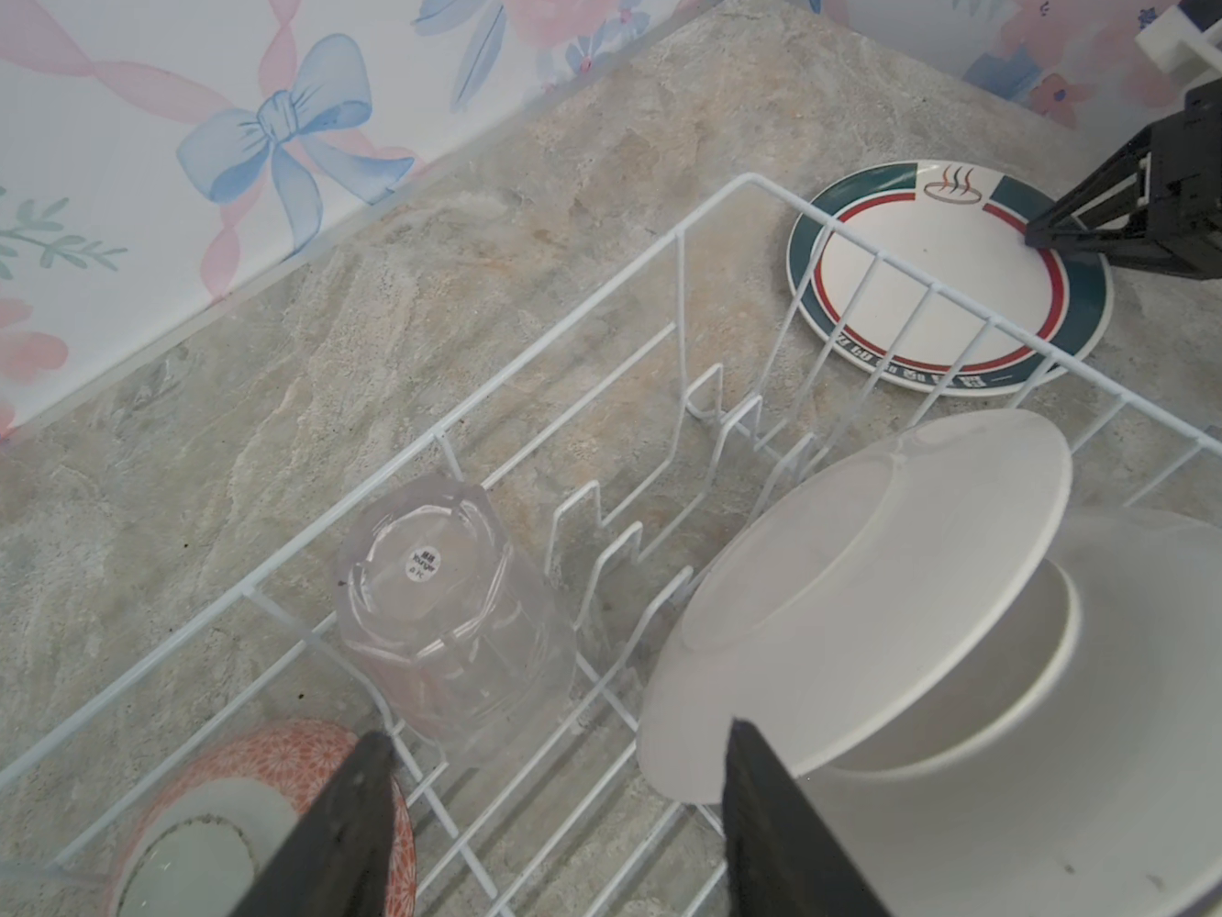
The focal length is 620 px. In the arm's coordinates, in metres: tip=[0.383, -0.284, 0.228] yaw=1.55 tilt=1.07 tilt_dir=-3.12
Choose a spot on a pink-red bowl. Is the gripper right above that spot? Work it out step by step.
Pink-red bowl: pixel (251, 826)
Spot straight below the gripper: (582, 827)
Error right in the image: about -0.111 m
Error up in the image: about 0.000 m
Image right, in the arm's axes = (cos(yaw), sin(yaw)) = (cos(1.55), sin(1.55)) = (0.021, 1.000)
Image up, in the arm's axes = (-sin(yaw), cos(yaw)) = (-1.000, 0.021)
Move = error right * image right + error up * image up = -0.111 * (0.021, 1.000) + 0.000 * (-1.000, 0.021) = (-0.002, -0.111) m
Target = tip + move = (0.383, -0.284) + (-0.002, -0.111) = (0.381, -0.395) m
Length of the move = sqrt((-0.002)^2 + (-0.111)^2) = 0.111 m
Lined up (within 0.02 m)? 0.111 >= 0.02, so no
